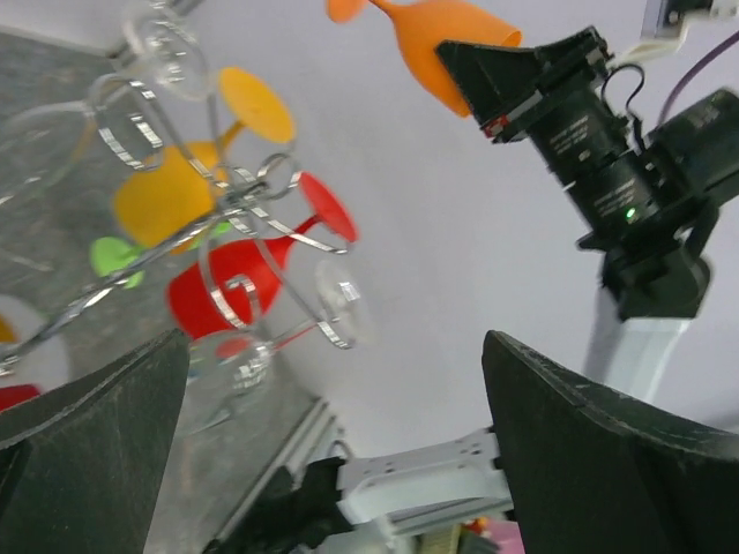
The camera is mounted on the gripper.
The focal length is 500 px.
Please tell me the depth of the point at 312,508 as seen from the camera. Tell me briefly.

The z-distance from the camera to the point at 312,508 is 59.6 centimetres.

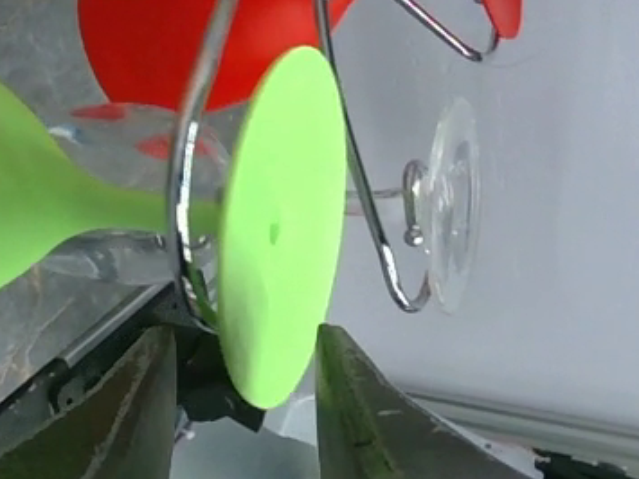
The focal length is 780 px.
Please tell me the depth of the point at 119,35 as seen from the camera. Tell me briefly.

The z-distance from the camera to the point at 119,35 is 32.3 centimetres.

